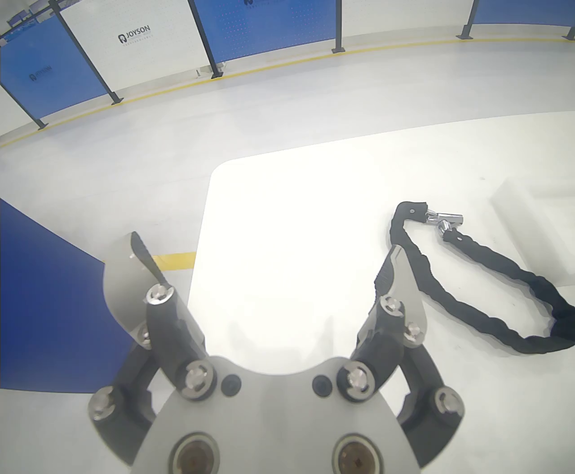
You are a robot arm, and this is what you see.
Q: Depth-wise, which is further back, the spot at (164, 28) or the spot at (119, 110)?
a: the spot at (164, 28)
b: the spot at (119, 110)
A: b
Q: Tell me the distance from the viewpoint to the spot at (104, 54).
a: 2.34m
b: 15.61m
c: 4.41m
d: 8.30m
A: a
Q: Depth estimate for the spot at (123, 158), please.
a: 0.97m
b: 1.89m
c: 0.50m
A: b
Q: how much further is the spot at (426, 28) than the spot at (192, 198) from the cam
a: 0.38m
b: 0.81m
A: b
Q: What's the camera depth reading for the spot at (302, 360)?
a: 0.56m
b: 1.16m
c: 0.27m
d: 2.43m
A: c
Q: In three-dimensional space, how far apart are the spot at (164, 28) and the spot at (192, 198)?
a: 2.31m
b: 4.65m
A: a
